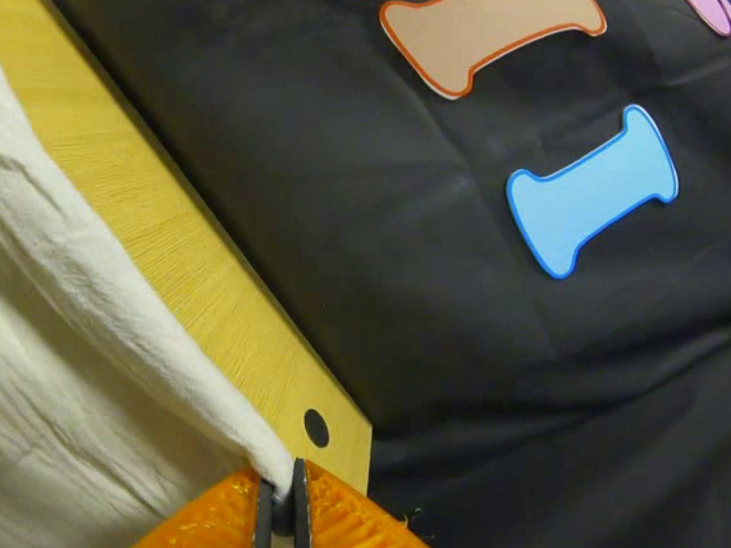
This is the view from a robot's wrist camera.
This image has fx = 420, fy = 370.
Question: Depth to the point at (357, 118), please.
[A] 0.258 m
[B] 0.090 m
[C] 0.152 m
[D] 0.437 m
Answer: [D] 0.437 m

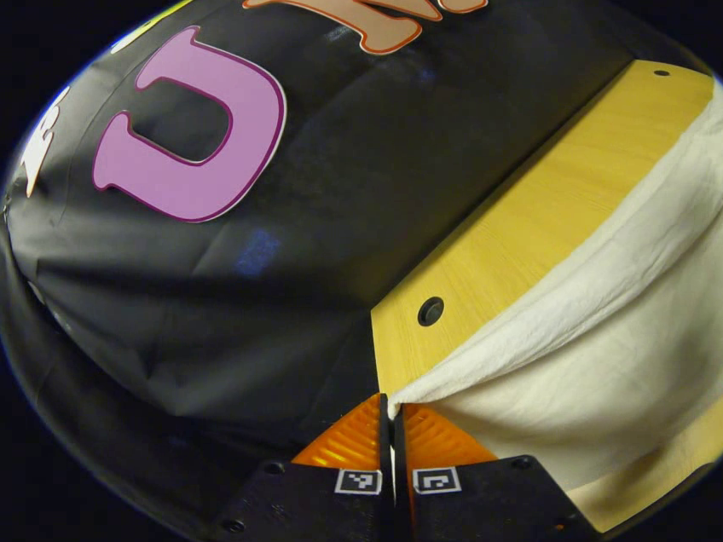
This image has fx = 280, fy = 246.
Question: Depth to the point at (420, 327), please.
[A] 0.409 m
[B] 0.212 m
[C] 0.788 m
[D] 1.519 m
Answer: [A] 0.409 m

